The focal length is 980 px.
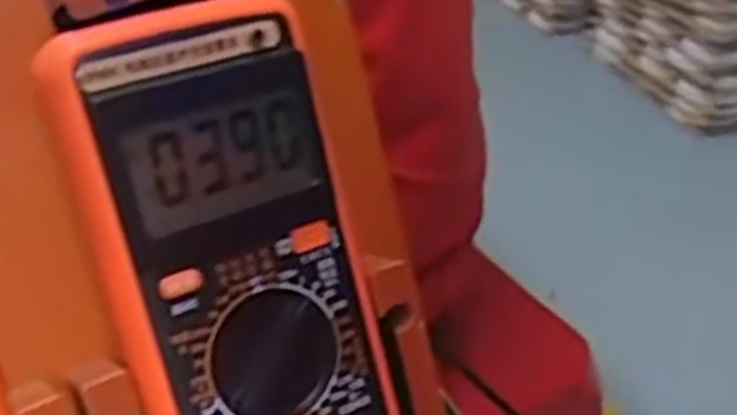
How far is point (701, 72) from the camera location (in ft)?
6.69

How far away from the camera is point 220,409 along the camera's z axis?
12.53 inches

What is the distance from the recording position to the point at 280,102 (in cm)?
32.2

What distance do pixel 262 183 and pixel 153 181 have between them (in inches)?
1.42

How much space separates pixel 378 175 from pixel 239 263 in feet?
0.25

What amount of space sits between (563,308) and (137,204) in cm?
271.2

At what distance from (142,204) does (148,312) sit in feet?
0.11

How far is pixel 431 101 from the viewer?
0.66 meters

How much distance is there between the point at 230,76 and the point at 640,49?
2.07 m

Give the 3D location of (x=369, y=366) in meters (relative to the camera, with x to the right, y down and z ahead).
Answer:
(0.001, 0.057, 0.346)

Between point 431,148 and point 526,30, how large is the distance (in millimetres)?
1913

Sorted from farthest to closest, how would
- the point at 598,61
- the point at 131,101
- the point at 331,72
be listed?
1. the point at 598,61
2. the point at 331,72
3. the point at 131,101

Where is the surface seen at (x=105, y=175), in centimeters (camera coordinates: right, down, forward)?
(-7.9, -0.9, 29.8)

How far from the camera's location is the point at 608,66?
2251 millimetres

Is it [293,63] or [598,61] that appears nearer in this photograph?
[293,63]

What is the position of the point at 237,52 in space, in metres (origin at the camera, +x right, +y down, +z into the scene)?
(-0.041, -0.049, 0.314)

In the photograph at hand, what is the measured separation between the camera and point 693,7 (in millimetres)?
2082

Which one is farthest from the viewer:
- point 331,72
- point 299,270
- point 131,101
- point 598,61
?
point 598,61

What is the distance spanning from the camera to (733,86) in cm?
203.3

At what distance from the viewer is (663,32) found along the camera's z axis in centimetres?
218.3

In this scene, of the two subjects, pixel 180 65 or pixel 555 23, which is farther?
pixel 555 23

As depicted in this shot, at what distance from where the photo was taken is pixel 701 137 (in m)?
2.17

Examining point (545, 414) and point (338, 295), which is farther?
point (545, 414)
